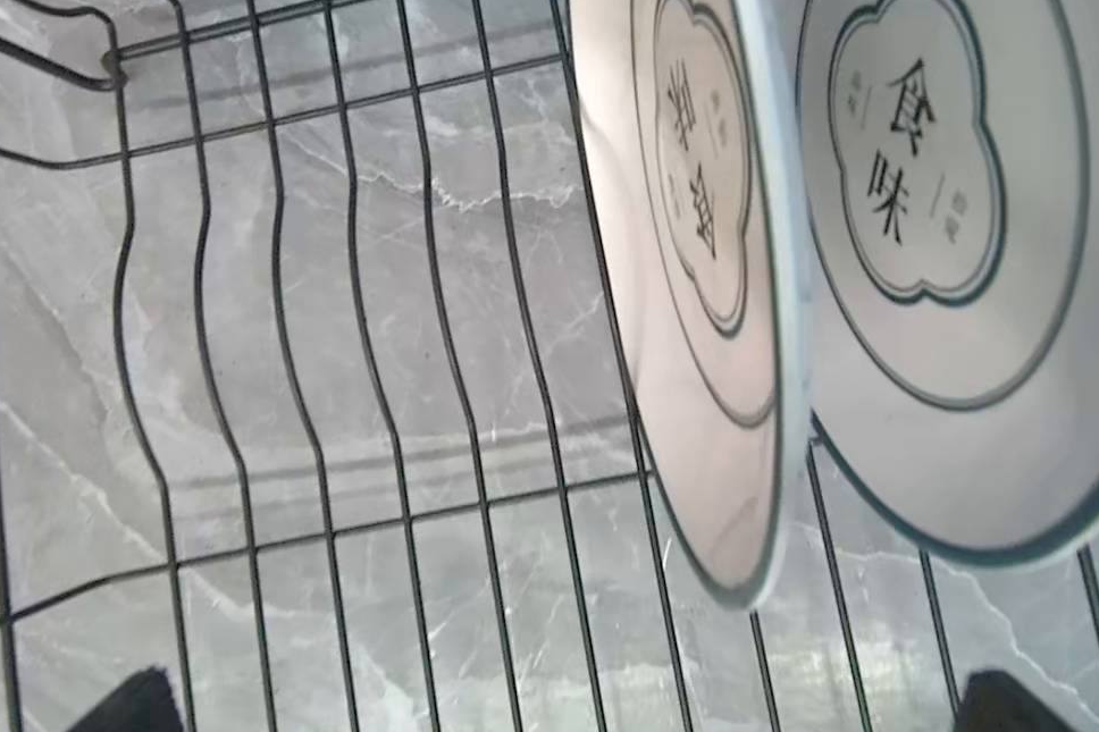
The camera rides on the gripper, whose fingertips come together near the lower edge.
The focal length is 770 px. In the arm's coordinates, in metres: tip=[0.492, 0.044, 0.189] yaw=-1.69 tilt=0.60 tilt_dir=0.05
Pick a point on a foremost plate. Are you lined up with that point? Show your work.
Foremost plate: pixel (684, 81)
Spot straight below the gripper: (627, 499)
Gap right in the image ~ 0.018 m
Gap up in the image ~ 0.101 m
Image right, in the arm's axes = (cos(yaw), sin(yaw)) = (cos(-1.69), sin(-1.69)) = (-0.119, -0.993)
Image up, in the arm's axes = (-sin(yaw), cos(yaw)) = (0.993, -0.119)
Move = gap right * image right + gap up * image up = 0.018 * (-0.119, -0.993) + 0.101 * (0.993, -0.119) = (0.098, -0.030) m
Target = tip + move = (0.492, 0.044) + (0.098, -0.030) = (0.590, 0.014) m
Distance to move = sqrt(0.098**2 + (-0.030)**2) = 0.102 m
Lined up (within 0.02 m)? 0.102 >= 0.02, so no
